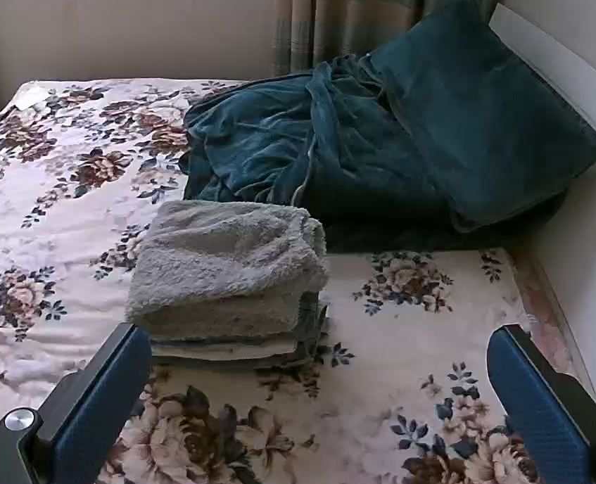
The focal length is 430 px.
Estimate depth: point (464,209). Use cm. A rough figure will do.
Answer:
About 90 cm.
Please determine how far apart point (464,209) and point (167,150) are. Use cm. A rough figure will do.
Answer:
My estimate is 81 cm.
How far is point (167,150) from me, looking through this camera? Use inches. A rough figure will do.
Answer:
Looks like 46 in.
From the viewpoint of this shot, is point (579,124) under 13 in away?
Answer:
No.
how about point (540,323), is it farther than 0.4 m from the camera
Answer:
Yes.
